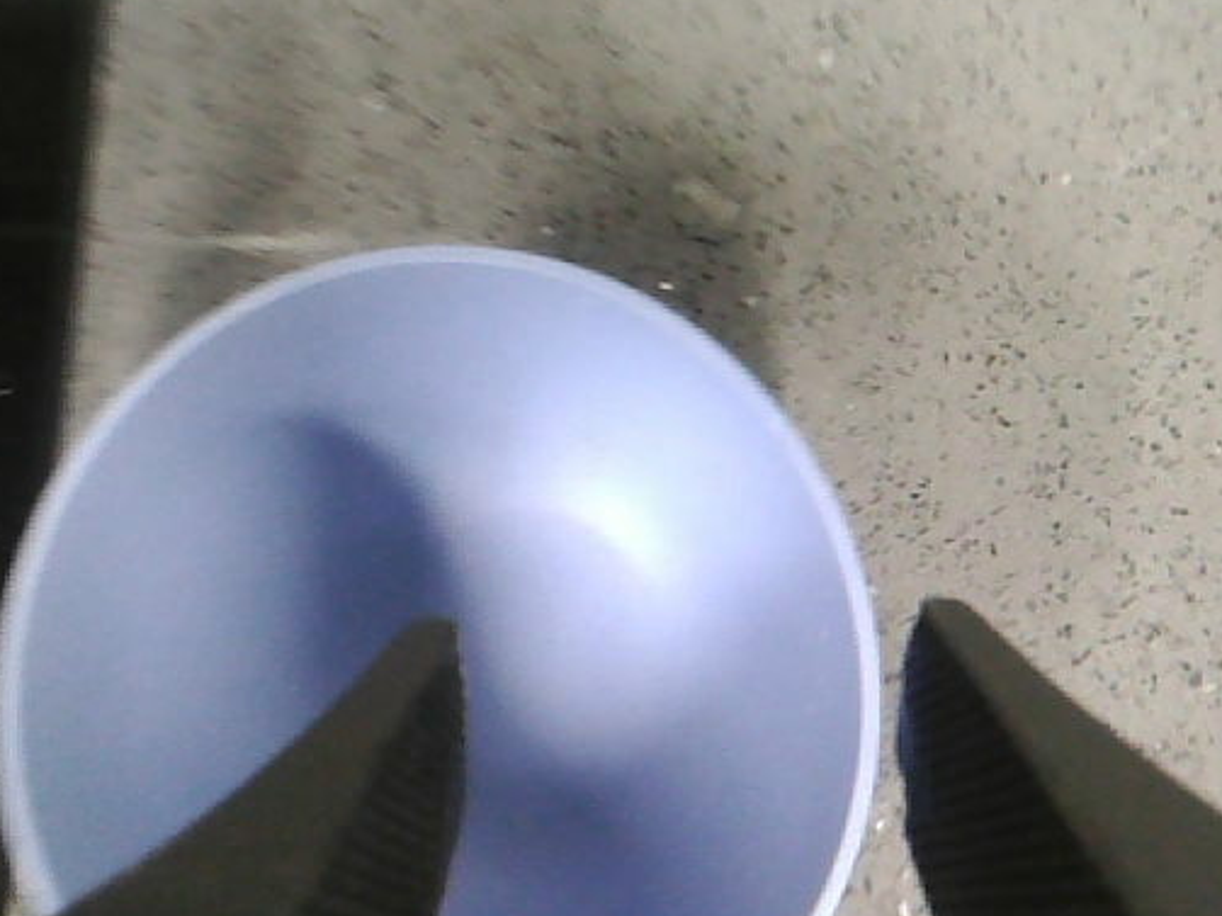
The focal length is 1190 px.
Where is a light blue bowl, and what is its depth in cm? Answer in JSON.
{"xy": [479, 436], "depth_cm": 25.3}
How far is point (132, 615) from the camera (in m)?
0.23
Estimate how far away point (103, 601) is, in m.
0.22
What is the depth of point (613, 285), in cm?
20.4
